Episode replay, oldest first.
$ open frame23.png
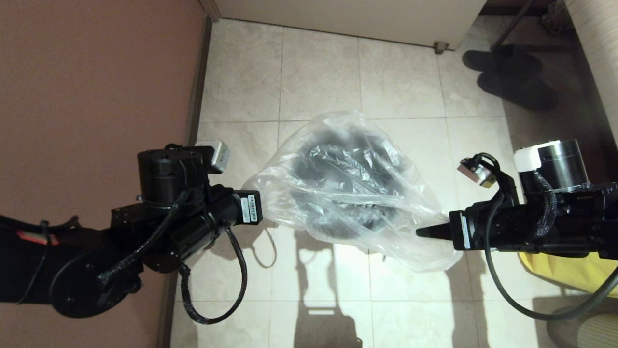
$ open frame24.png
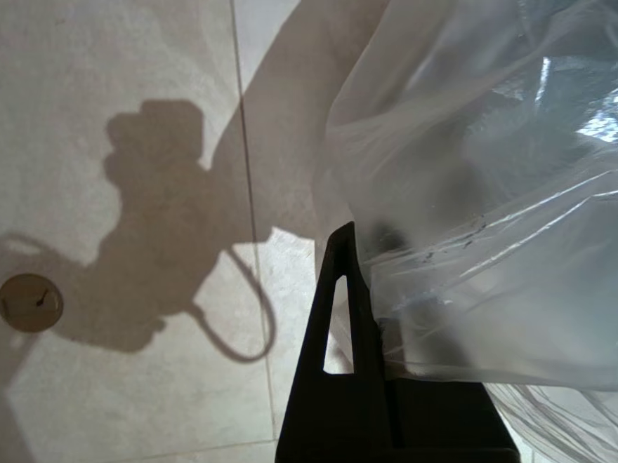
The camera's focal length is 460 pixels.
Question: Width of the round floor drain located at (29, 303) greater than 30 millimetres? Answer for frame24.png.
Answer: Yes

